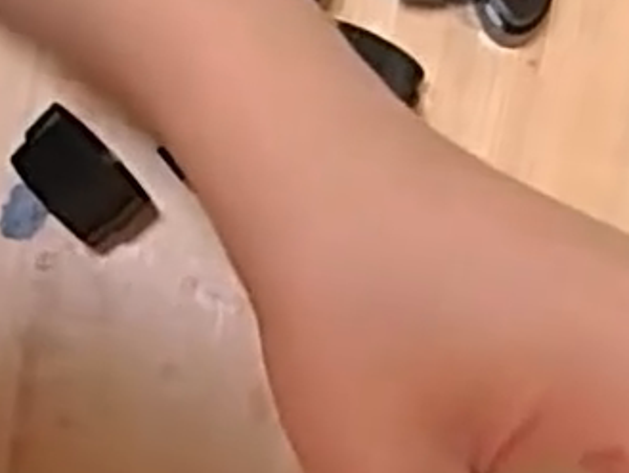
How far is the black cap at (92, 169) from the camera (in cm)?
31.8
